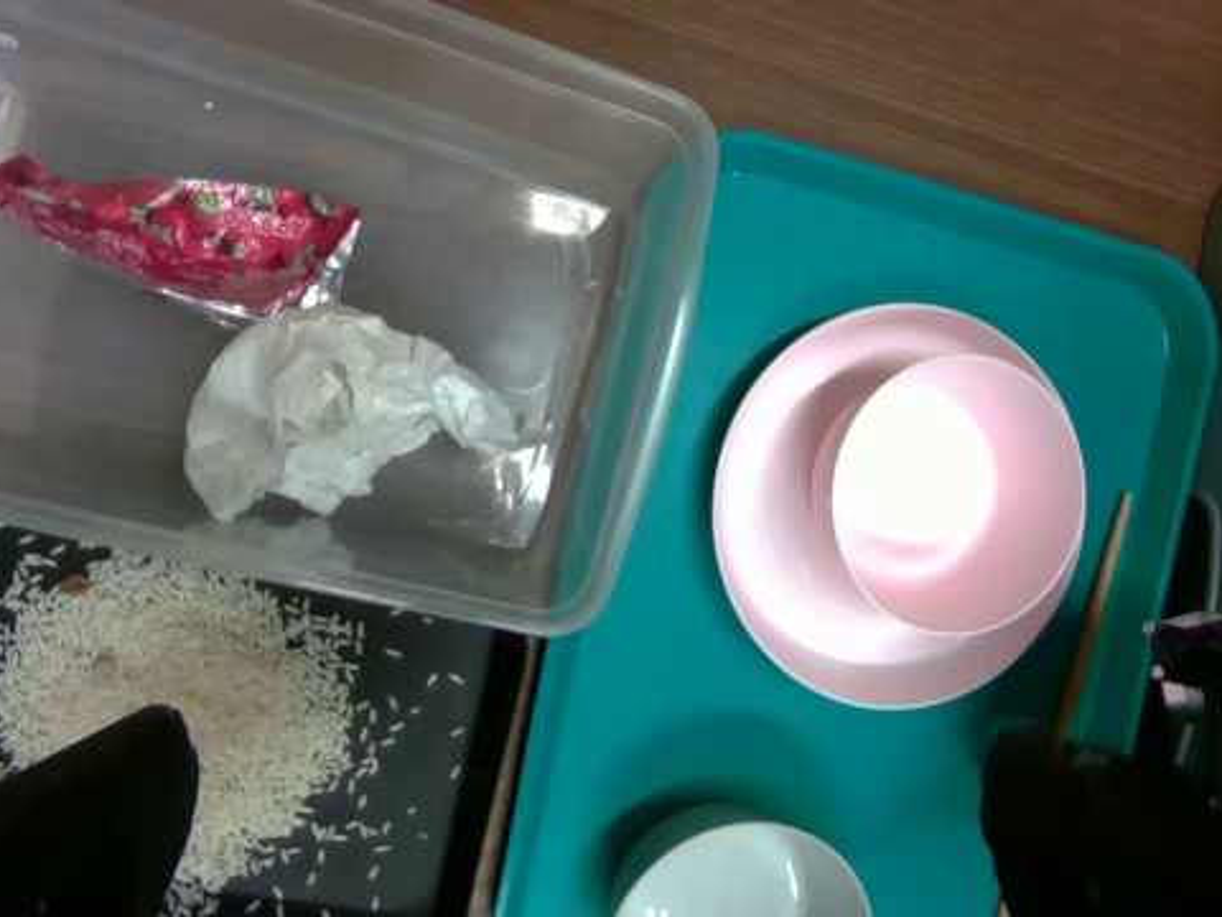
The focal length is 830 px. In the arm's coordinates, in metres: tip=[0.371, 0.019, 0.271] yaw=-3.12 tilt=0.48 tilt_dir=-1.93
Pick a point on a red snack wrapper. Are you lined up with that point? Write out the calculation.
Red snack wrapper: pixel (238, 245)
Where the gripper would land: (474, 525)
Error right in the picture ~ -0.096 m
Error up in the picture ~ 0.112 m
Picture right, in the arm's axes = (cos(yaw), sin(yaw)) = (cos(-3.12), sin(-3.12)) = (-1.000, -0.022)
Picture up, in the arm's axes = (-sin(yaw), cos(yaw)) = (0.022, -1.000)
Move = error right * picture right + error up * picture up = -0.096 * (-1.000, -0.022) + 0.112 * (0.022, -1.000) = (0.098, -0.110) m
Goal = tip + move = (0.371, 0.019) + (0.098, -0.110) = (0.469, -0.091) m
Distance to move = sqrt(0.098**2 + (-0.110)**2) = 0.147 m
Lined up (within 0.02 m)? 0.147 >= 0.02, so no
